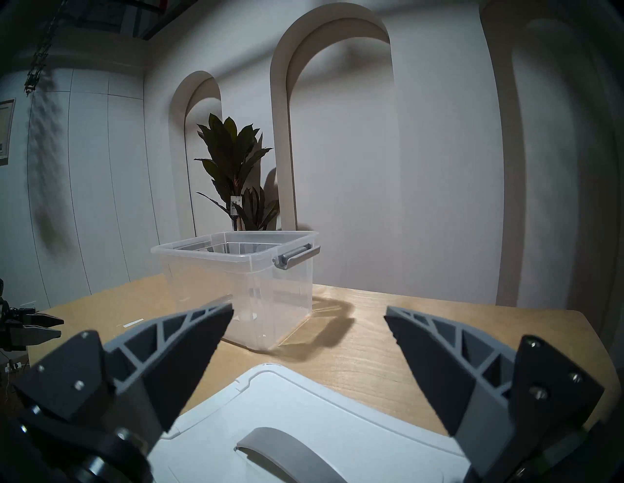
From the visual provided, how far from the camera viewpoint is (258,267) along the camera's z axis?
319 millimetres

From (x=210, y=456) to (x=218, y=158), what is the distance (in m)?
1.50

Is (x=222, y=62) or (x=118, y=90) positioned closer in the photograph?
(x=222, y=62)

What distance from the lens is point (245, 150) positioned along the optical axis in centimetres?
146.7

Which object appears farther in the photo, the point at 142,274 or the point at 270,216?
the point at 142,274

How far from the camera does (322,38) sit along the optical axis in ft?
4.84

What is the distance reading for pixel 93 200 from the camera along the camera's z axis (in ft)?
6.37

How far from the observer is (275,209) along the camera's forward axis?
5.143ft

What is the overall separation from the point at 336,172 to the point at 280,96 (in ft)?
2.26

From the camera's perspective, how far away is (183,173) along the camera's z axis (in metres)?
2.37

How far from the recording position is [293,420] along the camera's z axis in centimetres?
22.3

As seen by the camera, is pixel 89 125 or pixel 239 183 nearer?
pixel 239 183

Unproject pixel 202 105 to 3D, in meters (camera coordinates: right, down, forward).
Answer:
(-1.028, -1.307, 2.142)

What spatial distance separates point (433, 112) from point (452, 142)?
183 millimetres

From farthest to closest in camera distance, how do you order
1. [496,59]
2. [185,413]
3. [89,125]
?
[89,125] → [496,59] → [185,413]

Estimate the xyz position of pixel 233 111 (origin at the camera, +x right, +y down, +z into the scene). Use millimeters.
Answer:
(-568, -978, 1717)

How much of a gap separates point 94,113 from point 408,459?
3049 mm

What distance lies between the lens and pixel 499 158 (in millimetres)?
1004

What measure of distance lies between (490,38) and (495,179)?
881mm

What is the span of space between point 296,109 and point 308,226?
0.87 m

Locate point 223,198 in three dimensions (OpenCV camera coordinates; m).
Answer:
(-0.561, -0.273, 1.540)

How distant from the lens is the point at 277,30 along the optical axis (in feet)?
4.64

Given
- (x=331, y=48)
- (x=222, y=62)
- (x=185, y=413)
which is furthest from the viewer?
(x=222, y=62)
